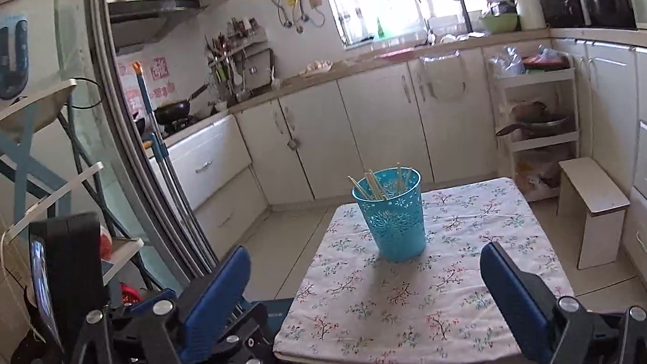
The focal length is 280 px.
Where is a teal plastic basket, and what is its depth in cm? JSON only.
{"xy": [395, 220], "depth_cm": 50.0}
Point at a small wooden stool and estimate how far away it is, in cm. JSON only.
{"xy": [581, 174], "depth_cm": 83.6}
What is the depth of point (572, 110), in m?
0.996
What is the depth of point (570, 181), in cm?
84.1
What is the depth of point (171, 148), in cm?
111.0
